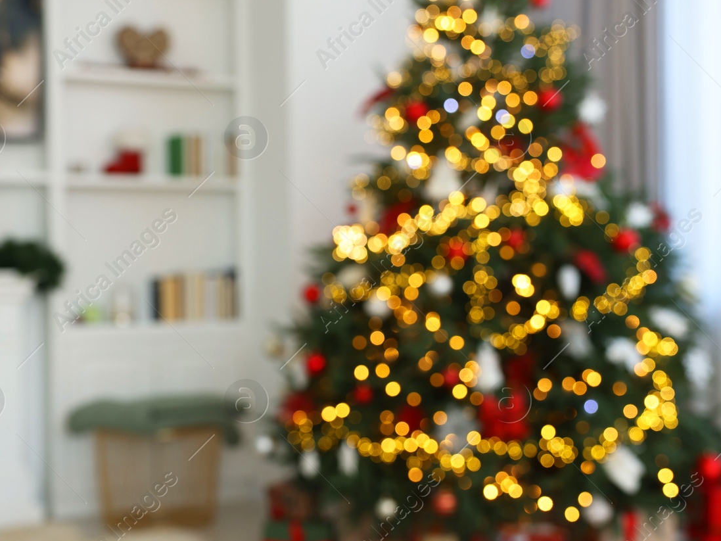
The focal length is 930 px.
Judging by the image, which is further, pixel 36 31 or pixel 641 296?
pixel 36 31

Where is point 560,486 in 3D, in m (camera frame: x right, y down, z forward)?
(0.64, 0.68, 2.94)

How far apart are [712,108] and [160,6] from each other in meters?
2.63

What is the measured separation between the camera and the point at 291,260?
420cm

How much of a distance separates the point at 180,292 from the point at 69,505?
1.08m

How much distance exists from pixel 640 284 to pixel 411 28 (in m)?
1.21

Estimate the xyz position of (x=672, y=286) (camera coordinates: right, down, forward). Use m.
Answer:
(1.10, 0.06, 3.27)

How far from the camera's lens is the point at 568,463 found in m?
2.96

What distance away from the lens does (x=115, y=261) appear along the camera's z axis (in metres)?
4.48

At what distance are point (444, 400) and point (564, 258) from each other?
0.61 m

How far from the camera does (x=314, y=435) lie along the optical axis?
10.5 ft

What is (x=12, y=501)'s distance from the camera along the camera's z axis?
3980mm

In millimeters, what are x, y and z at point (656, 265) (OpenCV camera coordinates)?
(1039, -16, 3235)

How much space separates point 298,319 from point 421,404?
70 cm

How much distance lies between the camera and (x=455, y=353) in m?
2.95

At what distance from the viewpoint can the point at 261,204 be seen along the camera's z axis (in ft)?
14.8

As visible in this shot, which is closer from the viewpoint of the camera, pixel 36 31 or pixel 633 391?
pixel 633 391

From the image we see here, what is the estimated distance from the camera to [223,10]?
473 centimetres

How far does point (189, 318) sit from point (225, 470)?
2.48 ft

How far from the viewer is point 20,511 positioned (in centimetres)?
398

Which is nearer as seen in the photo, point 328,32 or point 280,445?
point 280,445
